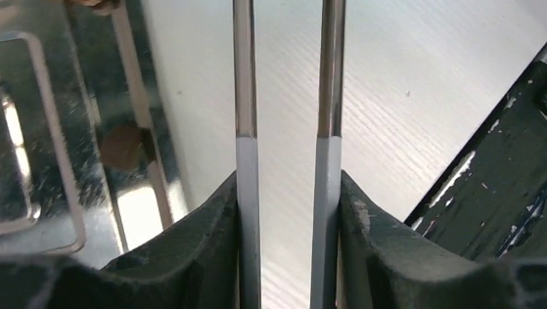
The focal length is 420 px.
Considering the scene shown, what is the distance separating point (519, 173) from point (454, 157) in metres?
0.047

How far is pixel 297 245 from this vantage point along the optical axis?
0.271 metres

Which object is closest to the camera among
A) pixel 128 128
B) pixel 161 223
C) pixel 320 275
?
pixel 320 275

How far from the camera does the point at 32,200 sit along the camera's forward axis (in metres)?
0.253

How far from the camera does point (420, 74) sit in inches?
10.46

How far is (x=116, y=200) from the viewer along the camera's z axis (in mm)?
257

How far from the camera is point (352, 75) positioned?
26.2cm

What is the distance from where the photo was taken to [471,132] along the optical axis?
0.897 ft

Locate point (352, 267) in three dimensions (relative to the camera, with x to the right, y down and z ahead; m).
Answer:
(0.017, 0.024, 0.091)

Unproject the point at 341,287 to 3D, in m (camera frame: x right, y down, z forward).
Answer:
(0.018, 0.034, 0.110)

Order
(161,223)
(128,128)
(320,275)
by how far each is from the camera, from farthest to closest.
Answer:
(161,223) > (128,128) > (320,275)

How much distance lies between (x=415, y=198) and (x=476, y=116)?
0.223 feet

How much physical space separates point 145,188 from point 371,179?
140 mm

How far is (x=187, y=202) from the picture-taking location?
260 mm

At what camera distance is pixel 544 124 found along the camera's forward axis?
0.276 metres

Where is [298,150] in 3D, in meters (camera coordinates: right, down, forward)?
(0.016, -0.003, 0.264)

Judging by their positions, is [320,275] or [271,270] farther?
[271,270]

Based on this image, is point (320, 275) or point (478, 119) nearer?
point (320, 275)

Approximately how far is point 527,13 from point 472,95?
2.69 inches

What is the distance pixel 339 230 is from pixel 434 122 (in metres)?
0.184

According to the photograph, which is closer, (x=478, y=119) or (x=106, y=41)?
(x=106, y=41)

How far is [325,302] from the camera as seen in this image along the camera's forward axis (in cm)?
11.4
